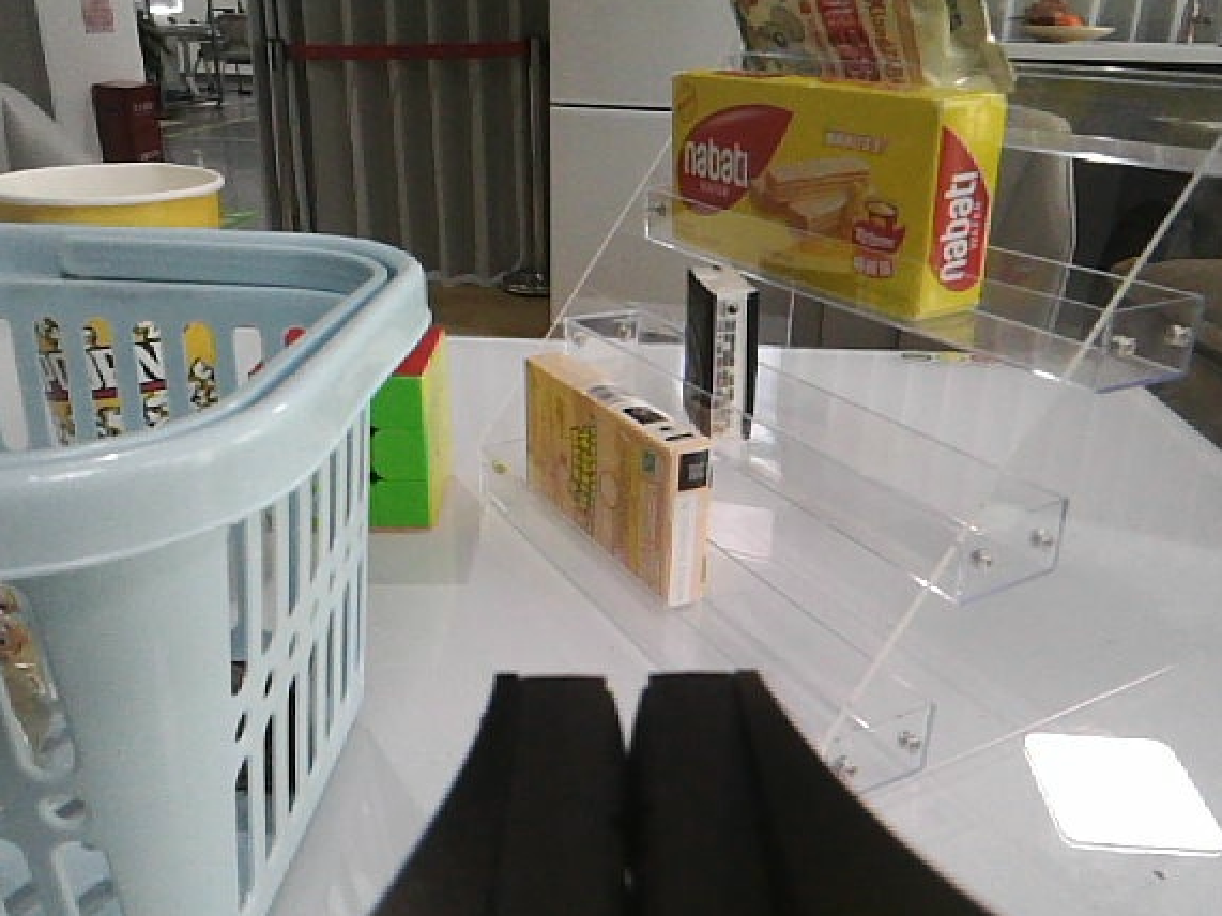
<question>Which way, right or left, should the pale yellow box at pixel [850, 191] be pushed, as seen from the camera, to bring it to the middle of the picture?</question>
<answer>left</answer>
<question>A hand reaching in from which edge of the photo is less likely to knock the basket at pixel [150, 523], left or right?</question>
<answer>right</answer>
